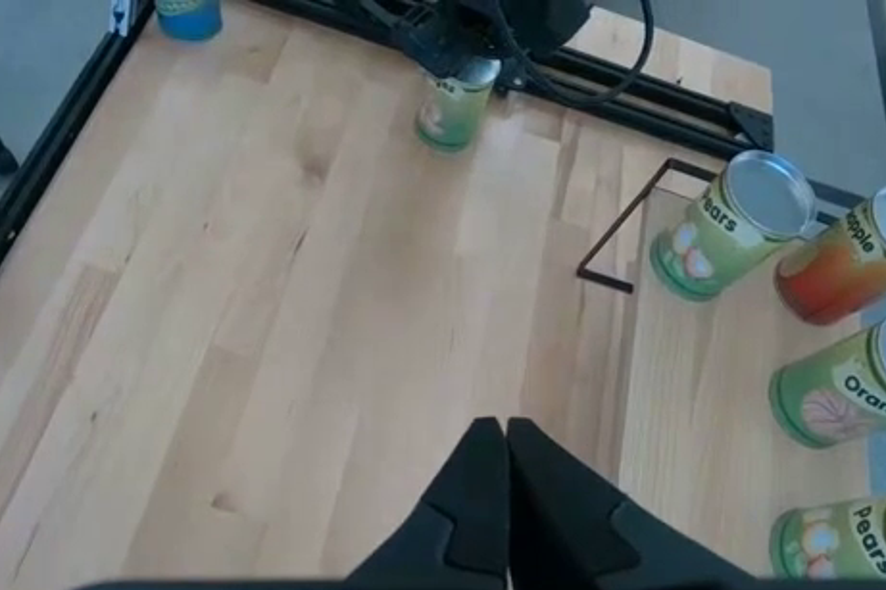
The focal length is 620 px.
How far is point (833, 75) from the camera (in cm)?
229.8
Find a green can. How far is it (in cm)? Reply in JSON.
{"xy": [458, 95], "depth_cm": 61.0}
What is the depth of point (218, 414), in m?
0.52
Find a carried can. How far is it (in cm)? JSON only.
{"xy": [752, 212], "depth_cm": 40.6}
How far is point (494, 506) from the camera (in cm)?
7.1
